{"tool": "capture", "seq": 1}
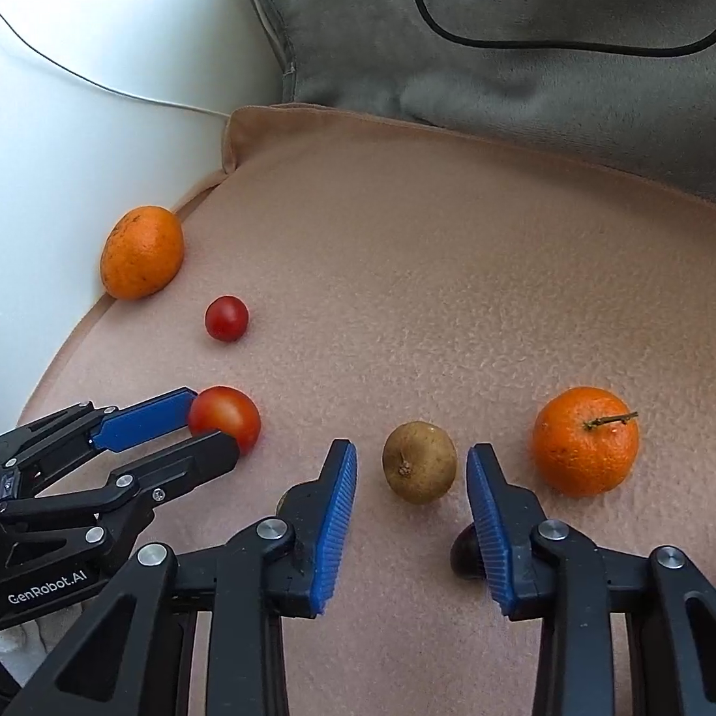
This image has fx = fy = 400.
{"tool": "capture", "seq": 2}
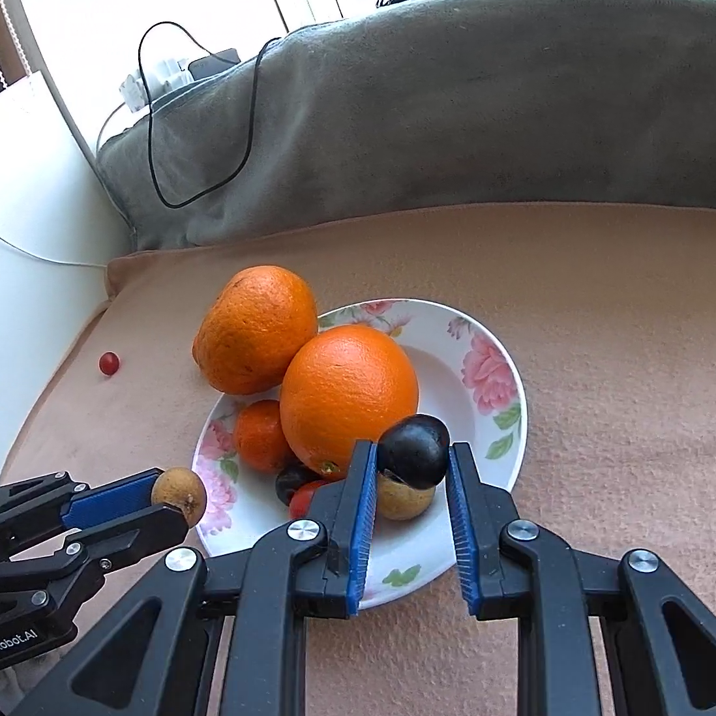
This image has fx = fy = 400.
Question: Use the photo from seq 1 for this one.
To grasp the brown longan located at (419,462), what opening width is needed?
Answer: Just about 0.025 m.

